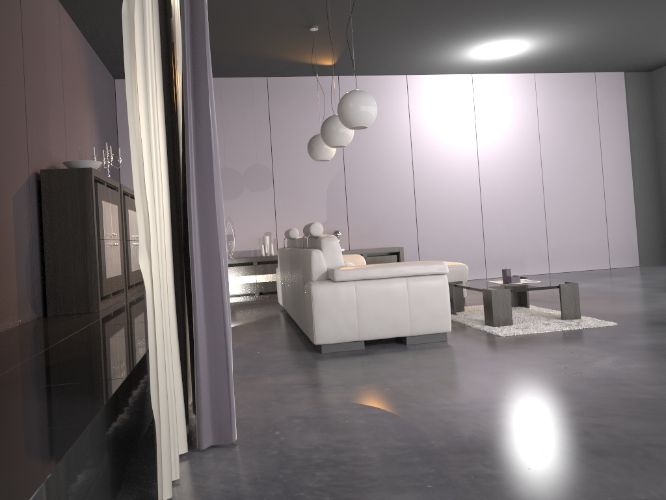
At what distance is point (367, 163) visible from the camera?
26.7 ft

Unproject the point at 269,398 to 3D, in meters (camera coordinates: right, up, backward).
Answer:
(-0.30, -0.83, -2.72)

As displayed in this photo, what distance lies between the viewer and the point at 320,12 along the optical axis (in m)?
5.77

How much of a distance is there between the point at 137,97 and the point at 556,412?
1.90 m

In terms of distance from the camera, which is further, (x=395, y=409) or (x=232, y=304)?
(x=232, y=304)

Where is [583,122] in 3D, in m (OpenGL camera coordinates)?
(3.79, 1.50, -8.74)

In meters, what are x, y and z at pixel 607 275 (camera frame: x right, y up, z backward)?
(3.70, -0.72, -7.76)

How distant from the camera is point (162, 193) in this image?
6.68ft

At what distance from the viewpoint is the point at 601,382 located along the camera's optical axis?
2.62 metres

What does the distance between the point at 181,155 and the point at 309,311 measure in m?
1.42

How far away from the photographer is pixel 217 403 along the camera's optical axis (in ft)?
6.84

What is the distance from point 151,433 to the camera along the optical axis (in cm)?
231

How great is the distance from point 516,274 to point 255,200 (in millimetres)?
3928

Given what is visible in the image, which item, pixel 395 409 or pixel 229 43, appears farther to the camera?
pixel 229 43

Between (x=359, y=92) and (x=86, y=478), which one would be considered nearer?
(x=86, y=478)

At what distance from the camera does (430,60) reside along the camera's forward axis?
25.1 feet

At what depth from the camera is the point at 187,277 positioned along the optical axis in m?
2.52

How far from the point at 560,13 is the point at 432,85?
92.7 inches

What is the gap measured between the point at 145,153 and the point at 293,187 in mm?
6225

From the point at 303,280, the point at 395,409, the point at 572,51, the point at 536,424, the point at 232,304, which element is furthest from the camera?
the point at 572,51

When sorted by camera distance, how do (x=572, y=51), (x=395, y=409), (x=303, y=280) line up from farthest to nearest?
(x=572, y=51) > (x=303, y=280) > (x=395, y=409)

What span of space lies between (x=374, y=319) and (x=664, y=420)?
189cm

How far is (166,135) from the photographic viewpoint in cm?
222
